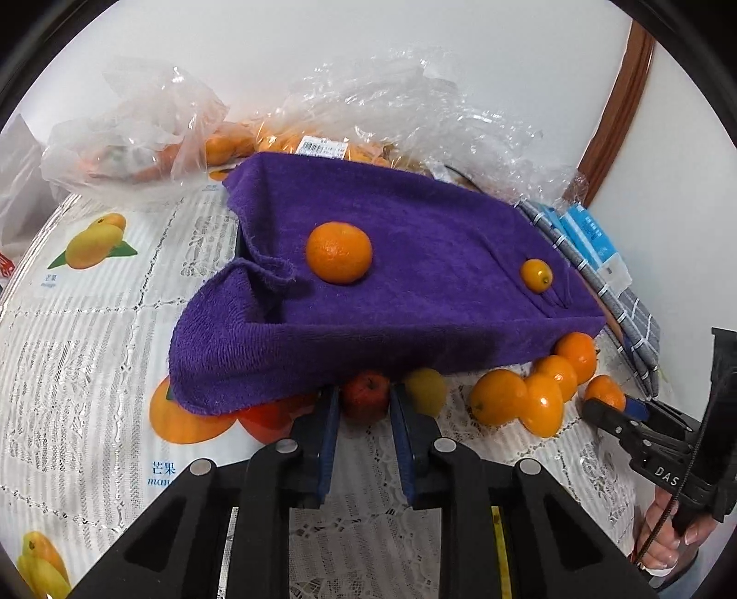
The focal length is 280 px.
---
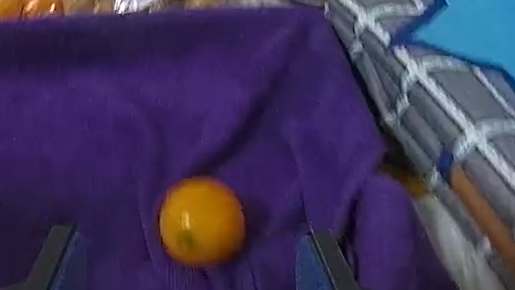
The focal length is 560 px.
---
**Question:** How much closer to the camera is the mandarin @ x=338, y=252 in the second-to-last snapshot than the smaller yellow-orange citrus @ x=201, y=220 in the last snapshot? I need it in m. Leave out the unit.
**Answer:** 0.047

